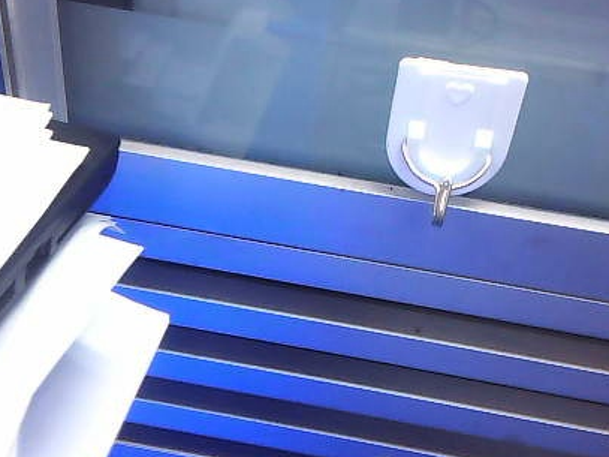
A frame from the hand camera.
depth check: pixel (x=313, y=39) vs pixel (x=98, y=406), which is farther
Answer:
Pixel (x=313, y=39)
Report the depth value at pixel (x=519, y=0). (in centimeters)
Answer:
34.9 cm
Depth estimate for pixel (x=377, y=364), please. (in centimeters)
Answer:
43.7 cm
